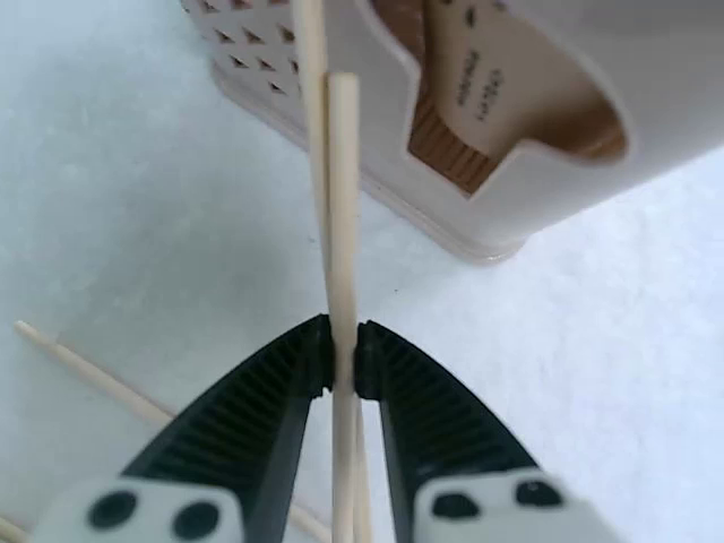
> At what distance from the camera does the basket wall at (544, 170) appear?
1. 7 centimetres
2. 10 centimetres
3. 15 centimetres
4. 5 centimetres
2. 10 centimetres
> If I'm looking through this camera, how far away is the surface at (396, 459)?
1. 9 centimetres
2. 14 centimetres
1. 9 centimetres
> The surface at (620, 131) is how far from the camera?
1. 12 centimetres
2. 8 centimetres
2. 8 centimetres
> What's the range from the camera to the surface at (422, 514)?
1. 7 centimetres
2. 2 centimetres
3. 5 centimetres
4. 3 centimetres
1. 7 centimetres
